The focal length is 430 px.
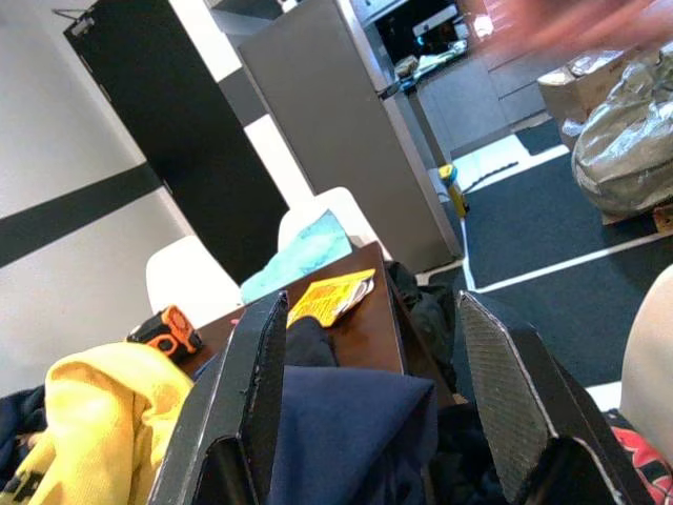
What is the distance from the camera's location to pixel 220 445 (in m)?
0.07

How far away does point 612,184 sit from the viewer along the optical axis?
129.6 centimetres

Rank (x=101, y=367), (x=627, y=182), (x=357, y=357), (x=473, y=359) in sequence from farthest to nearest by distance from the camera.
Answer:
1. (x=627, y=182)
2. (x=357, y=357)
3. (x=101, y=367)
4. (x=473, y=359)

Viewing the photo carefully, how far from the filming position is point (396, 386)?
0.941ft

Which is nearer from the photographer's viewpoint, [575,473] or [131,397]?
[575,473]

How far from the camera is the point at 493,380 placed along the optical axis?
0.292ft

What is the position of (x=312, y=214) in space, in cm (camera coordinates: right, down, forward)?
(-5.9, -9.6, 115.0)

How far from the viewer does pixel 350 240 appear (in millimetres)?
1021

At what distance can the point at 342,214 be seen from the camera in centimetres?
109.0

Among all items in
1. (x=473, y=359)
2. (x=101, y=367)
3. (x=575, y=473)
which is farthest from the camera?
(x=101, y=367)

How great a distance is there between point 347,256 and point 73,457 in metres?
0.57

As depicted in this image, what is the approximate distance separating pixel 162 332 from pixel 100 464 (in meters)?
0.48

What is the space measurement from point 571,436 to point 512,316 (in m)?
0.03

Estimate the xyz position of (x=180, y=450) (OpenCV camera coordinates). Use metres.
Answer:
(-0.023, 0.030, 0.065)

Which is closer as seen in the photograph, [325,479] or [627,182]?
[325,479]

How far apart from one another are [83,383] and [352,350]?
0.28 meters

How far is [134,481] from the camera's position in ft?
0.79

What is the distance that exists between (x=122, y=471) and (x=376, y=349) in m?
0.27

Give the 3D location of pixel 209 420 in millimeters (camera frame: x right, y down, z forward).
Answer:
(-20, 27, 68)

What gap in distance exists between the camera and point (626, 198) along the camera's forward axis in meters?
1.31

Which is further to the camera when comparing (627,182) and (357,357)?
(627,182)

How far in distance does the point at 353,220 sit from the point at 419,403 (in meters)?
0.80

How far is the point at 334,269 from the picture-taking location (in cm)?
73.7
